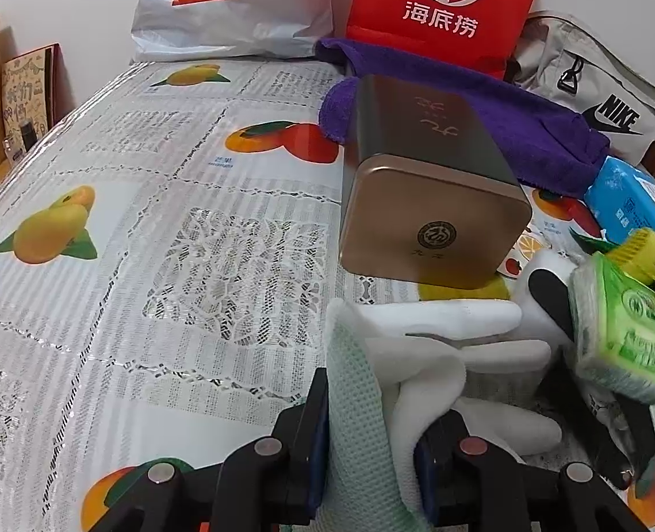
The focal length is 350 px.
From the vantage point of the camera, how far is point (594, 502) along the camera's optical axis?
0.04 metres

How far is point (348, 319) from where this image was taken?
0.11m

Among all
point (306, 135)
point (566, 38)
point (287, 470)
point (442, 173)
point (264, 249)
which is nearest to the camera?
point (287, 470)

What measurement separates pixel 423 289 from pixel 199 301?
0.355ft

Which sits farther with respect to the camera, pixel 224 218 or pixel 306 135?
pixel 306 135

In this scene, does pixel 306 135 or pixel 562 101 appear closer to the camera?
pixel 306 135

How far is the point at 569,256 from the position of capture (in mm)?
216

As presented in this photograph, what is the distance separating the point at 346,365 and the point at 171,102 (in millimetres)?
296

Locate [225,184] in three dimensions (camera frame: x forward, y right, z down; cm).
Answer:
(20.6, -6.3, -5.0)

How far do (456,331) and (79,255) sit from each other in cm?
18.7

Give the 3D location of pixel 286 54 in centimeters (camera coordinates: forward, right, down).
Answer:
(37.3, -5.6, -25.7)

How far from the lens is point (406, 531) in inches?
2.74

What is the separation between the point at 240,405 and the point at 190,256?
7.9cm

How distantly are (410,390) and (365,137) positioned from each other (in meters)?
0.11

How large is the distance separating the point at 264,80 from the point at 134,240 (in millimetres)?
241

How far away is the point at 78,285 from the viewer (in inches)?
5.62

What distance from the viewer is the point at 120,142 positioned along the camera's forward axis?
227 millimetres

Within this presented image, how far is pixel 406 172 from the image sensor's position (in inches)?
5.15

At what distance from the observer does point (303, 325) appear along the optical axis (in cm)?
14.9

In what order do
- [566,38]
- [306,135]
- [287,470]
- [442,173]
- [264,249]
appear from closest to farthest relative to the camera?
[287,470]
[442,173]
[264,249]
[306,135]
[566,38]

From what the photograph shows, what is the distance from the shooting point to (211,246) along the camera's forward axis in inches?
6.72

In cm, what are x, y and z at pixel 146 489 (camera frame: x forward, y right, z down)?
(6.0, -4.2, 4.8)
